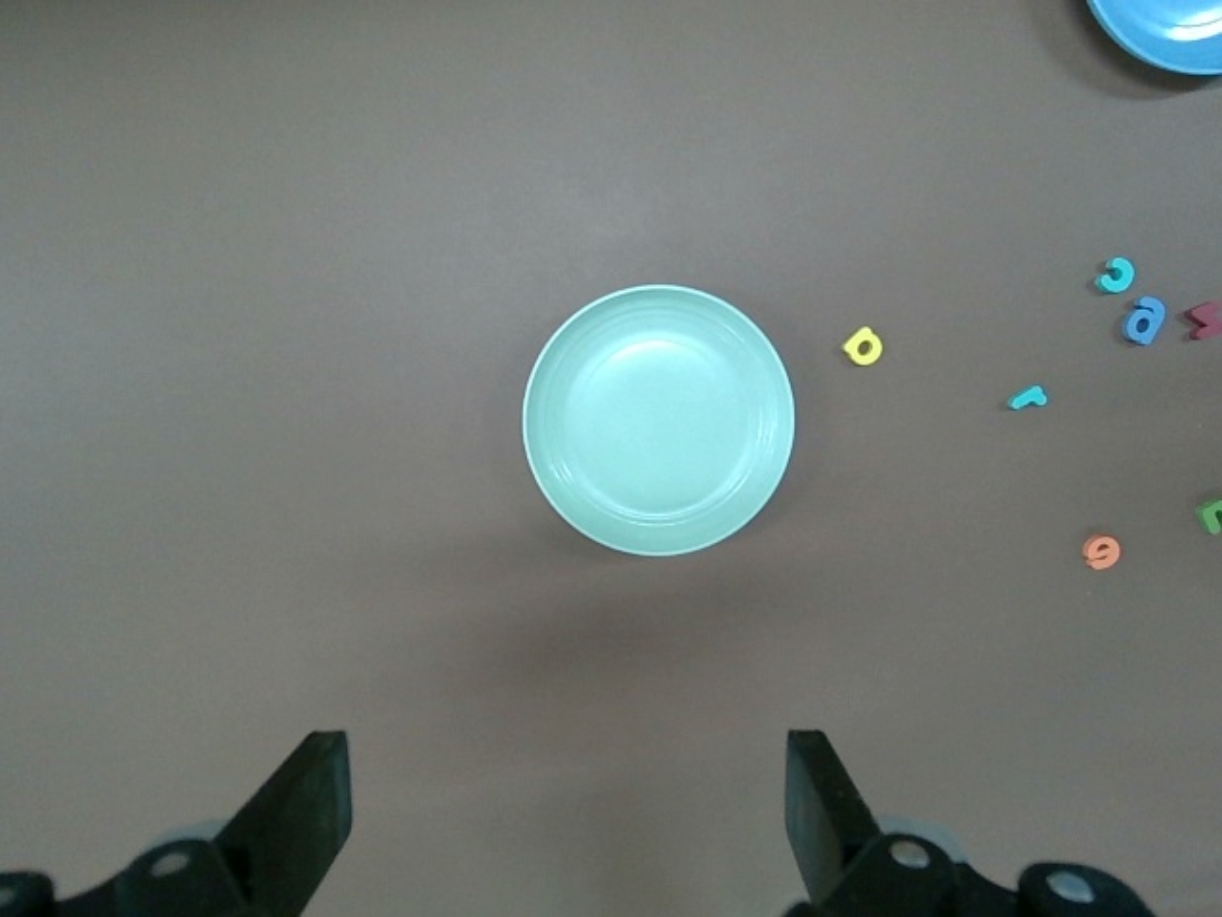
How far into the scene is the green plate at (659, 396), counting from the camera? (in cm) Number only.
55
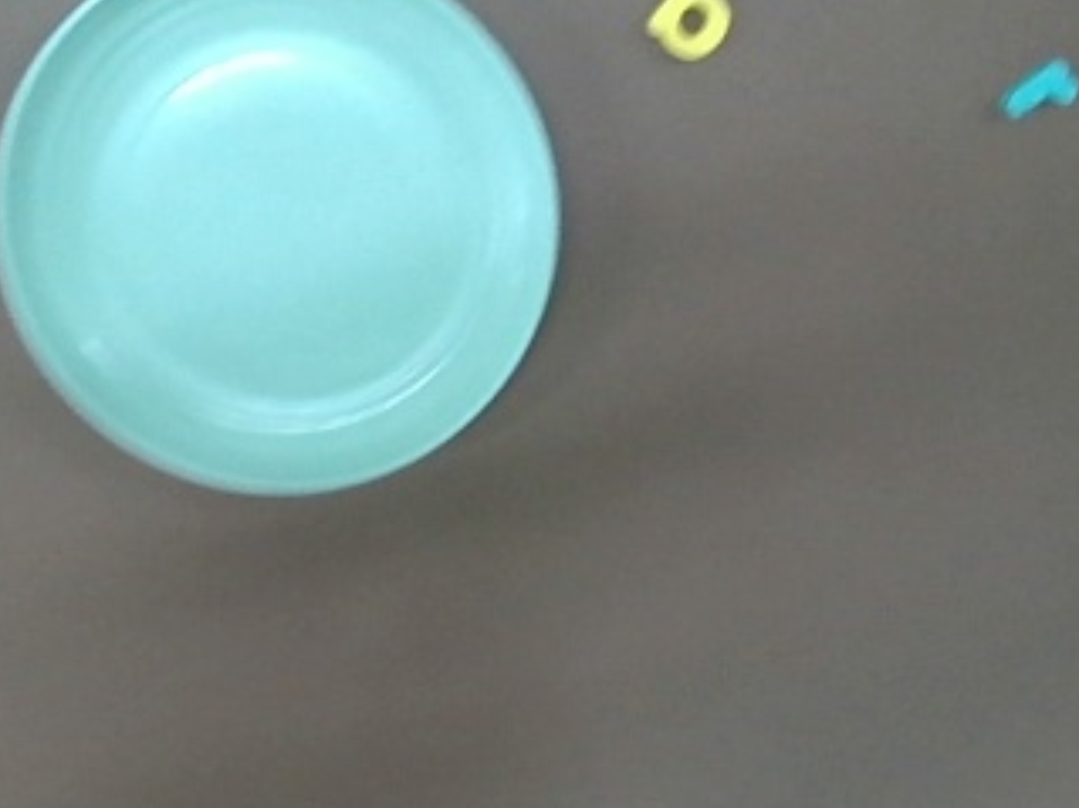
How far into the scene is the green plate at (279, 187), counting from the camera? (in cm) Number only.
48
